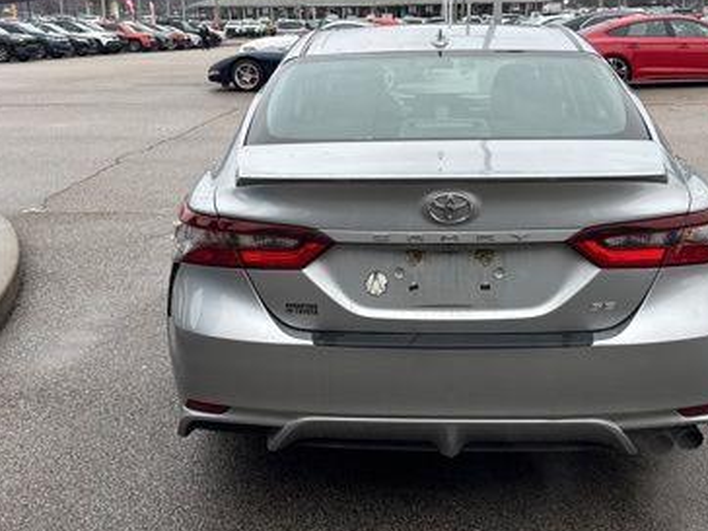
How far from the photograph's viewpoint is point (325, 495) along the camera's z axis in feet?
11.3

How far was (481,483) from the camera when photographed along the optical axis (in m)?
3.49

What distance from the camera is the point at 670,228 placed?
9.33ft

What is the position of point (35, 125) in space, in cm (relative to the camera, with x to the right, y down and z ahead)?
(-501, -222, 1499)

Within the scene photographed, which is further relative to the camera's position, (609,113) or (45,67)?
(45,67)

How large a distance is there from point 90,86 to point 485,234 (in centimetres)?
2227

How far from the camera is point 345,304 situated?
2.86 meters

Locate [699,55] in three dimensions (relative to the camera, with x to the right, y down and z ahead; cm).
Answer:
(719, -437, 1918)

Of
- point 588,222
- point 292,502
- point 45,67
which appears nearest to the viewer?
point 588,222

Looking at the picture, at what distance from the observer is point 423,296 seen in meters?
2.84

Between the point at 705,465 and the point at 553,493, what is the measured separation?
0.63m

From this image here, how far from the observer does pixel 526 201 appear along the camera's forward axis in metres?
2.80

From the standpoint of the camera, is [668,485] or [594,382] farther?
[668,485]

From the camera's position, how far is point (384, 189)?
2.82 metres

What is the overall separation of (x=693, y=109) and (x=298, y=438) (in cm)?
1440

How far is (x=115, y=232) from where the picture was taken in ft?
24.5

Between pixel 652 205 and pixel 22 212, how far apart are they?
664cm

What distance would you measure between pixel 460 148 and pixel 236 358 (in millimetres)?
988

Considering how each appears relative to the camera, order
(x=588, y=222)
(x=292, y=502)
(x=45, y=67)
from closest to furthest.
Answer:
(x=588, y=222) < (x=292, y=502) < (x=45, y=67)

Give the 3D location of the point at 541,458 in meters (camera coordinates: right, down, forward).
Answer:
(0.74, 0.75, 3.70)

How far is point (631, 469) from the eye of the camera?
356 cm

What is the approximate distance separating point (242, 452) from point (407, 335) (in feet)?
3.91

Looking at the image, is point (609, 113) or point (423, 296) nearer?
point (423, 296)
